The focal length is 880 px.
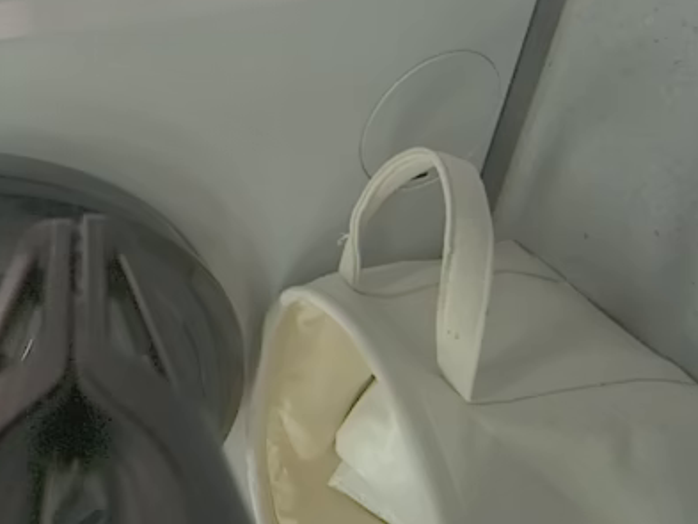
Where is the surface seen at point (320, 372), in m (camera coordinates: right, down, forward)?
(-0.026, 0.087, 0.739)

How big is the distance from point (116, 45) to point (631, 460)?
0.38 m

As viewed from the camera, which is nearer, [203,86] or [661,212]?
[203,86]

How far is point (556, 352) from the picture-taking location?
0.61 metres

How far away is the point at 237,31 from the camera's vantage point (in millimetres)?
517

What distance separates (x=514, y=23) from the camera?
2.042ft

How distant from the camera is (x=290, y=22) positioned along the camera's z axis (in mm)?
533

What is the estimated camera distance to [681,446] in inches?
23.41

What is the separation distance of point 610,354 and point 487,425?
4.67 inches

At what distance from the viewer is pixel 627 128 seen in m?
0.63

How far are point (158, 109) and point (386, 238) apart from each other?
7.51 inches

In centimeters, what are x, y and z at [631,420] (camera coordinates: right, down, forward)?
(15.3, 8.7, 58.7)

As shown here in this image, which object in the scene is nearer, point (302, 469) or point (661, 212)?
point (661, 212)

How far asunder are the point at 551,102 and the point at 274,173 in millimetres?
210

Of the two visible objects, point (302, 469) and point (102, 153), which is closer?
point (102, 153)

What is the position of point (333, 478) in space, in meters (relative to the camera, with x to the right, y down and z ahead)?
(-0.020, 0.183, 0.809)

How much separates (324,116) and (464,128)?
0.12 meters

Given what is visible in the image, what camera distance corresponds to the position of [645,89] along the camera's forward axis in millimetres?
607

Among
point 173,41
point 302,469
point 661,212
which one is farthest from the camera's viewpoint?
point 302,469

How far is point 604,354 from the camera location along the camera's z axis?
0.62 meters

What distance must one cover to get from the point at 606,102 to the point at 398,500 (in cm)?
35.4

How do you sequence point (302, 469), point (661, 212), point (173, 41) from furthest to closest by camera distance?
point (302, 469) > point (661, 212) > point (173, 41)

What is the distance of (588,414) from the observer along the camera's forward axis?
577 millimetres
